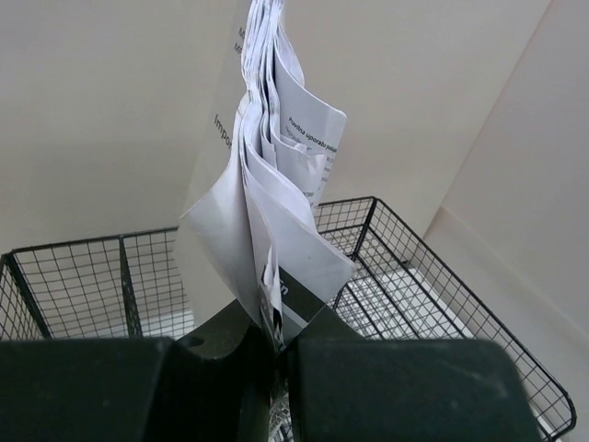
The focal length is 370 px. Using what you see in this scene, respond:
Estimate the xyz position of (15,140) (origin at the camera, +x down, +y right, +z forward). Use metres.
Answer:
(-0.077, -0.260, 0.332)

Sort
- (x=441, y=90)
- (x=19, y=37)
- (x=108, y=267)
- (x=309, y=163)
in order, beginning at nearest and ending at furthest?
(x=309, y=163) < (x=19, y=37) < (x=108, y=267) < (x=441, y=90)

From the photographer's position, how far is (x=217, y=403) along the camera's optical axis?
0.160 ft

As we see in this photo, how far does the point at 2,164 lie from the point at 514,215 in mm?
645

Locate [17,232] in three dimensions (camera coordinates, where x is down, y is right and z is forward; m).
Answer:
(0.010, -0.302, 0.390)

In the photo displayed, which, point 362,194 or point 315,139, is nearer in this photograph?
point 315,139

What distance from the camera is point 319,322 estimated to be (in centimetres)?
8.5

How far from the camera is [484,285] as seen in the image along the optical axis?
2.011 feet

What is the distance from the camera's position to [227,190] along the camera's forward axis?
84mm

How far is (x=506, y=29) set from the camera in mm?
466

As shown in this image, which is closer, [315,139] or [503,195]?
[315,139]

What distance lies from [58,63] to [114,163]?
0.106 metres

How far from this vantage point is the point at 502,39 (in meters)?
0.473

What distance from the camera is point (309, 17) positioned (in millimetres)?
364

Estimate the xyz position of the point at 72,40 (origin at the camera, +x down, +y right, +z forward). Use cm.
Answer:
(-15.3, -18.7, 30.0)

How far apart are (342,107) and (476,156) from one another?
0.914 ft

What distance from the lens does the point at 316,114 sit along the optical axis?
0.102m

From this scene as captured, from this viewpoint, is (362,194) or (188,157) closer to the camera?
(188,157)

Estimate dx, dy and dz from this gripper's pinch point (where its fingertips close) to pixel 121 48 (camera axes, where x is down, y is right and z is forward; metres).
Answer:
(-0.174, -0.150, 0.169)

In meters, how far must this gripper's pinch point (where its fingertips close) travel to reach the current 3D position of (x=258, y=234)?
0.067

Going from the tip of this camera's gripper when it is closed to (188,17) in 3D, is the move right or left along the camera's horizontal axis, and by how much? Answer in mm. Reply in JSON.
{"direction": "left", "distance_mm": 92}

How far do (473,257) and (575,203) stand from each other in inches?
7.42

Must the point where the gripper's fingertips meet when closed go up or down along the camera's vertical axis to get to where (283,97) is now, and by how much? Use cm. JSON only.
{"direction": "up", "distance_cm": 5.5}

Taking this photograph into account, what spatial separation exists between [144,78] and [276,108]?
0.973 ft

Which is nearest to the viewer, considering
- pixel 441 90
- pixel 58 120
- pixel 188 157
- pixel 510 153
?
pixel 58 120

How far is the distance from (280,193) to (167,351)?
6.0cm

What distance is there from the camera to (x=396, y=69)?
0.442m
